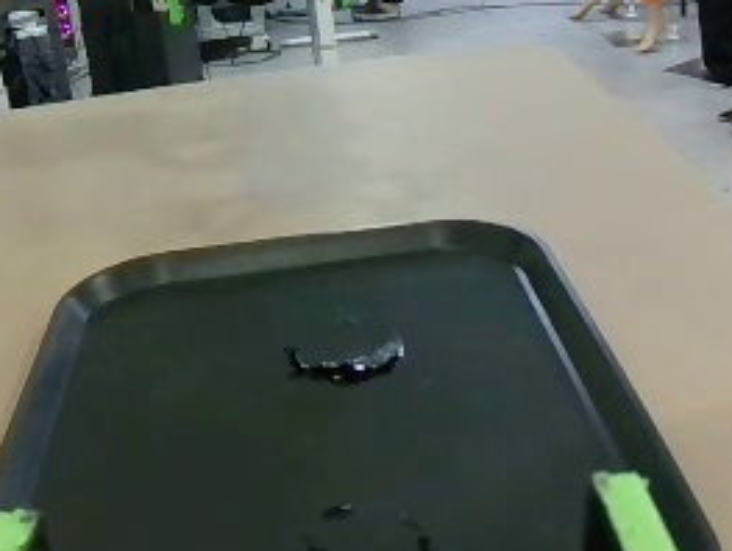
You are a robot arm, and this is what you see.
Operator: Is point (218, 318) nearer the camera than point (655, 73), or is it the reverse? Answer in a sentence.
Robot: Point (218, 318) is nearer the lens.
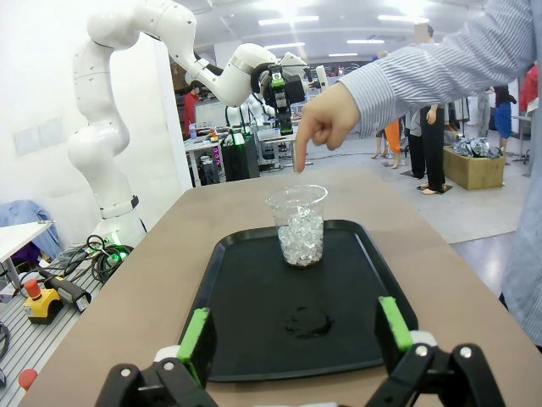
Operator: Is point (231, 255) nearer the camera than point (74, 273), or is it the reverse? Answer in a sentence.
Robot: Point (231, 255) is nearer the lens.
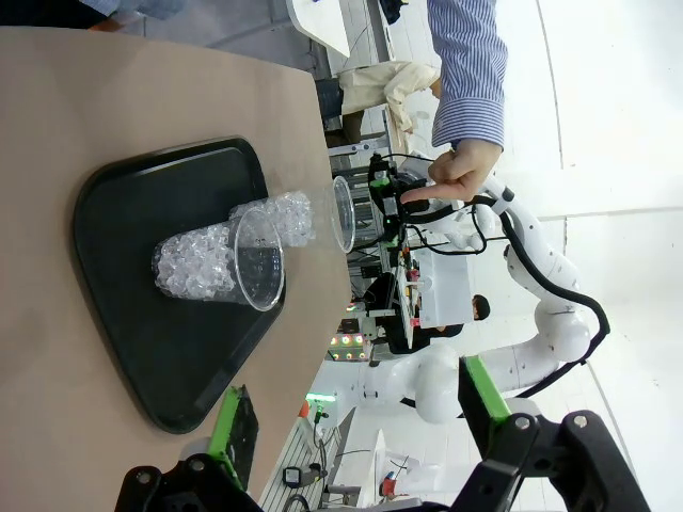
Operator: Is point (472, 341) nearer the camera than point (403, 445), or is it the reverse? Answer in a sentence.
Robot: Point (403, 445) is nearer the lens.
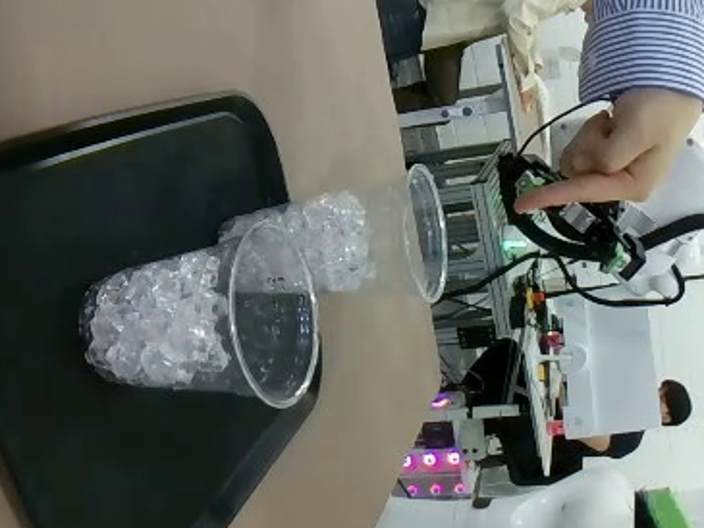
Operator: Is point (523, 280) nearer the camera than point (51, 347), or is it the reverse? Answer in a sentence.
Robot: Point (51, 347) is nearer the lens.
